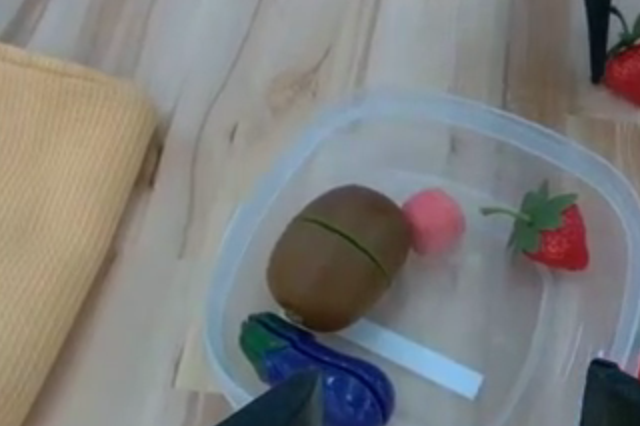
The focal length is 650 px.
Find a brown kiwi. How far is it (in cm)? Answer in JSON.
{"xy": [339, 253], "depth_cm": 26.1}
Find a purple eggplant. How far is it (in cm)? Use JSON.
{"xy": [283, 349], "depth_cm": 26.6}
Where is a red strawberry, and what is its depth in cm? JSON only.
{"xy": [637, 59], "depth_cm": 33.4}
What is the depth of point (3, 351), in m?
0.271
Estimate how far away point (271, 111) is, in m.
0.352
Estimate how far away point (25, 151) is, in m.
0.309
